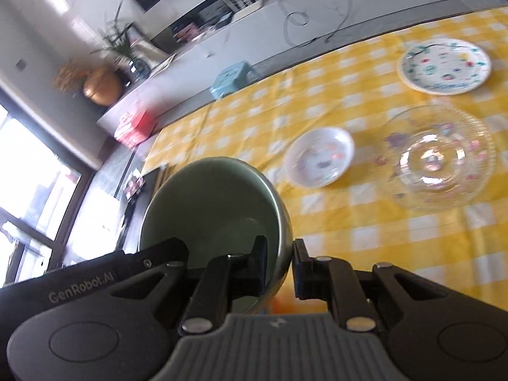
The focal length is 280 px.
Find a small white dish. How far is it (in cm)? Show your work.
Location: (319, 155)
Edges: (287, 178), (351, 136)
Span in pixels = sqrt((351 - 287)^2 + (178 - 136)^2) = 77 px
Real span: about 9.8 cm
Depth = focal length * real span / span in pixels = 280 * 9.8 / 77 = 35.6 cm
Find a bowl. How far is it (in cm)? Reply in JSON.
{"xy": [214, 204], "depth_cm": 16.0}
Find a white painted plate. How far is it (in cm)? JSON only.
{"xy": [444, 65], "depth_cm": 33.6}
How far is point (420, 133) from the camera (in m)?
0.303
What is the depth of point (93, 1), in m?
1.327
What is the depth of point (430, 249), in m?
0.231
